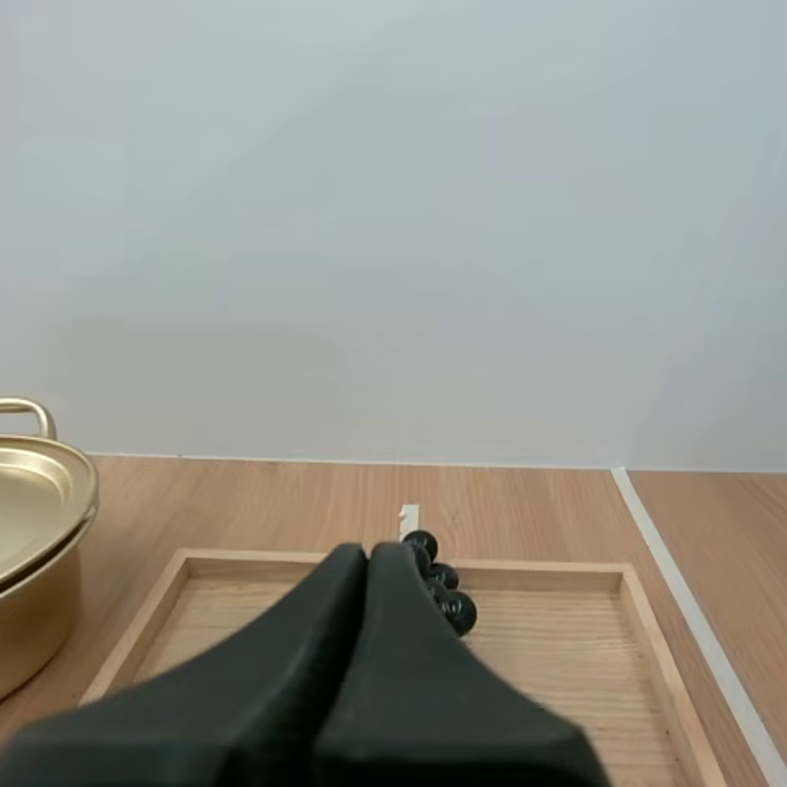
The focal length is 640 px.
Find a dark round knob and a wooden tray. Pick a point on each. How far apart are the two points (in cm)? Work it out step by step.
Dark round knob: at (459, 607), depth ≈ 28.5 cm
Wooden tray: at (568, 632), depth ≈ 33.2 cm
Gap across the image ≈ 6.5 cm
Depth gap = 33.2 − 28.5 = 4.7 cm
Distance = √(gap across the image² + depth gap²) = √(6.5² + 4.7²) = 8.0 cm
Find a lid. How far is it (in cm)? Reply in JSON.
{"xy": [4, 495], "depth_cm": 31.9}
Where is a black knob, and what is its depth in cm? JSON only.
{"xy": [441, 573], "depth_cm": 33.8}
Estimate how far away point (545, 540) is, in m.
0.423
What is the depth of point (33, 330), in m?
0.466
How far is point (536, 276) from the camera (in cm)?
45.0
